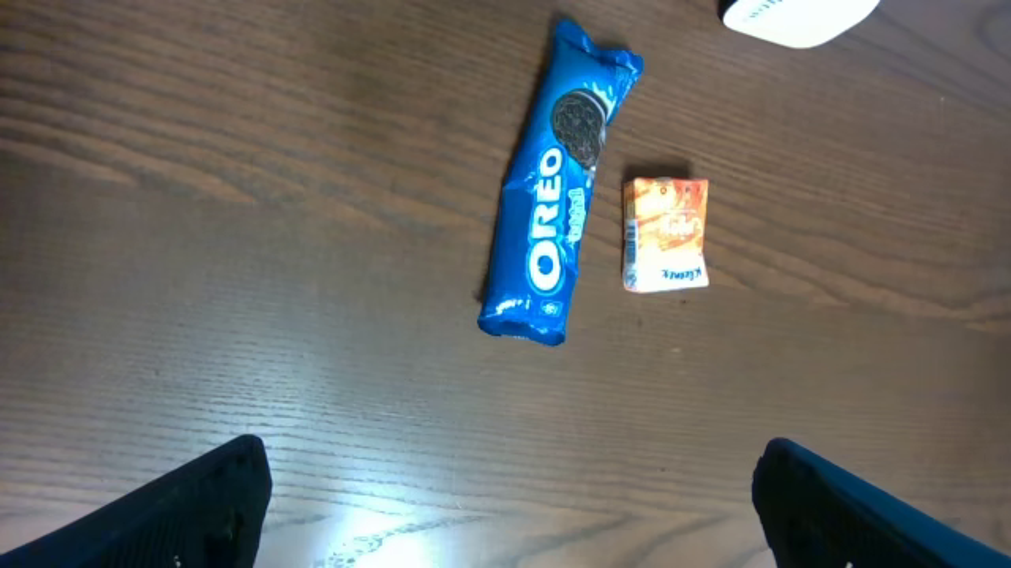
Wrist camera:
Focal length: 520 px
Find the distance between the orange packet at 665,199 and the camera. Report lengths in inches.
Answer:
Roughly 13.0 inches from the viewpoint.
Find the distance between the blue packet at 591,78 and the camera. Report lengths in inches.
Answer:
Roughly 12.2 inches from the viewpoint.
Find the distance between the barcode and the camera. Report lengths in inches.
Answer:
Roughly 13.3 inches from the viewpoint.
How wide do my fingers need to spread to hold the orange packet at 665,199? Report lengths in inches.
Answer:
About 2.0 inches.
